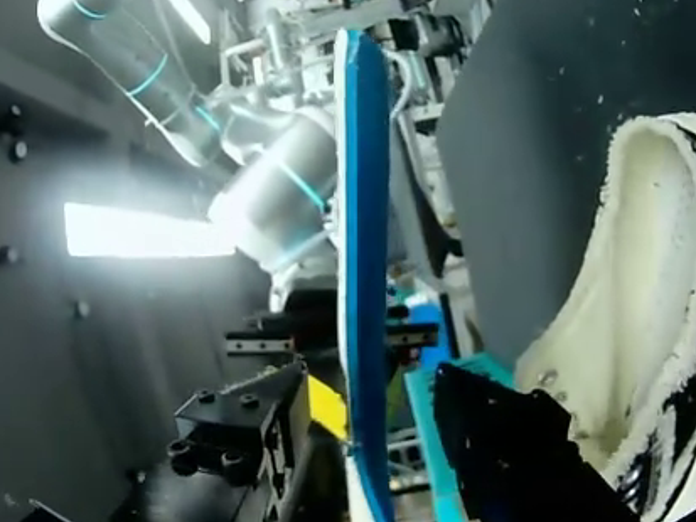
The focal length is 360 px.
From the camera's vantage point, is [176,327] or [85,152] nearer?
[85,152]

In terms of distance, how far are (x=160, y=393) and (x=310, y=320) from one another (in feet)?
11.357

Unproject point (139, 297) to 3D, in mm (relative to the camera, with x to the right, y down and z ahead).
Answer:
(-1965, 360, 2927)

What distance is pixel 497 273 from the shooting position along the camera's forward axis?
46.6 cm

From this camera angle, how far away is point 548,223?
11.05 inches

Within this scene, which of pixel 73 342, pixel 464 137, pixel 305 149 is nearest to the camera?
pixel 305 149

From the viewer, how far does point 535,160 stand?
0.275 m

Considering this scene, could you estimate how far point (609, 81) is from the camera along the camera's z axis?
0.473 feet

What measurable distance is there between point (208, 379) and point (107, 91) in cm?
325.5

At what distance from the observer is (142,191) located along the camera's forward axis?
9.608ft

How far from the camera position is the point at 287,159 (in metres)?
0.353

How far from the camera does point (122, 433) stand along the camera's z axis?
2234 mm

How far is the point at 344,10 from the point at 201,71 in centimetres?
335.2

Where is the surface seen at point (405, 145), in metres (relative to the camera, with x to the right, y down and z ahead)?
(0.199, -0.405, 1.196)

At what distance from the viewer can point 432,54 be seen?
198.1cm

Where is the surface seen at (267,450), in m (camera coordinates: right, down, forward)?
(-0.019, 0.043, 0.071)

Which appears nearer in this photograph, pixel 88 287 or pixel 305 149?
pixel 305 149

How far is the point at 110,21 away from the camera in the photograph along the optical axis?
340 millimetres

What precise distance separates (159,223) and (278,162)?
269.0 centimetres

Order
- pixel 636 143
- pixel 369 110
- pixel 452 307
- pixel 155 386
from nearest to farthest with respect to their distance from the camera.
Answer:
pixel 369 110, pixel 636 143, pixel 452 307, pixel 155 386

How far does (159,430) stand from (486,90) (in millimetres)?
3538

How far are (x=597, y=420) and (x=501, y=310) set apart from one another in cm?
33.2

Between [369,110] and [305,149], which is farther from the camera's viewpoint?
[305,149]
